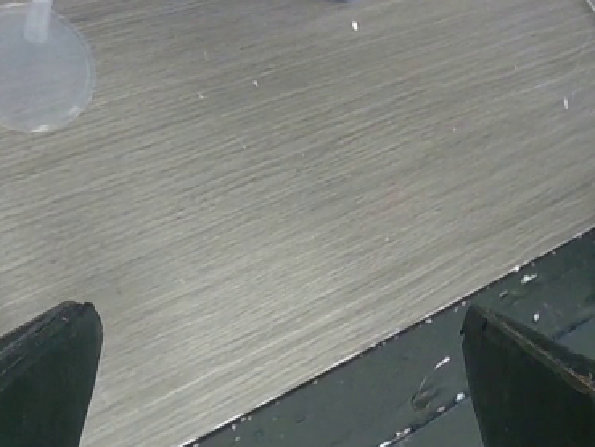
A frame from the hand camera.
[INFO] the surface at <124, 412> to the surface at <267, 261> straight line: 11.2 cm
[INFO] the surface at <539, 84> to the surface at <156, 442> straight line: 35.9 cm
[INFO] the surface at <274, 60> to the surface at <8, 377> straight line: 29.9 cm
